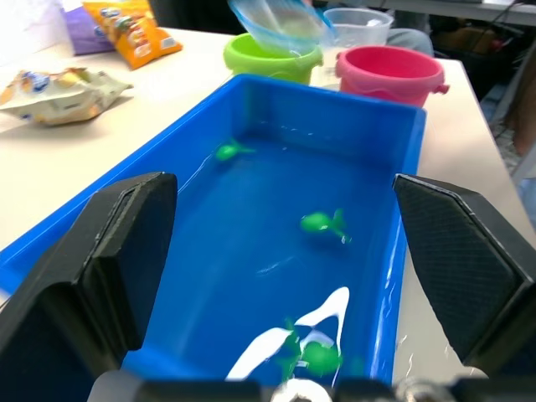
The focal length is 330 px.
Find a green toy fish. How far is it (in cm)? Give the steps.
Pixel: (322, 359)
Edges: (302, 354), (339, 365)
Size in pixels = sqrt((339 - 302)^2 + (365 - 354)^2) = 39 px
Physical size: about 2.1 cm
Distance from the camera = focal length * physical size / size in pixels = 330 * 2.1 / 39 = 17.8 cm
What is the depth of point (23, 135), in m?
0.412
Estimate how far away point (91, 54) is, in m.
0.634
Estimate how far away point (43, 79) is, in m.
0.407
